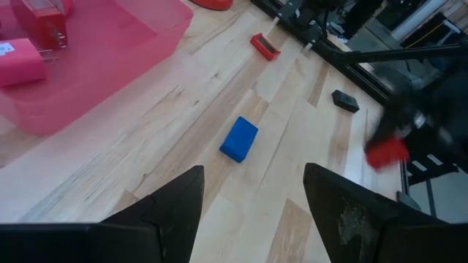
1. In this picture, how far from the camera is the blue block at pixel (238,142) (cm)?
32.5 centimeters
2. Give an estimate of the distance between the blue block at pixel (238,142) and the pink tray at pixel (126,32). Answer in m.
0.241 meters
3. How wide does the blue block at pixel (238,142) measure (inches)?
1.4 inches
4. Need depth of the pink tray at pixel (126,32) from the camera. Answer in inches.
14.1 inches
